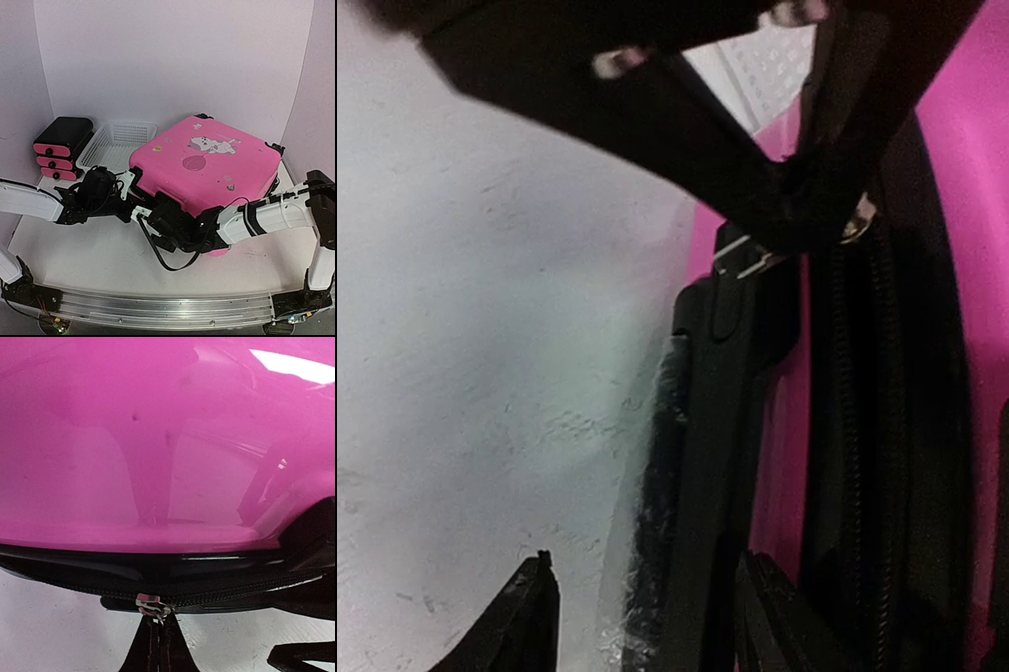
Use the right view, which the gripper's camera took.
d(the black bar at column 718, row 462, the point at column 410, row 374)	10.9 cm
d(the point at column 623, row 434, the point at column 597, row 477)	2.1 cm
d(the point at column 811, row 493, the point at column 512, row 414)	11.4 cm
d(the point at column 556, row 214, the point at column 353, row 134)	9.4 cm
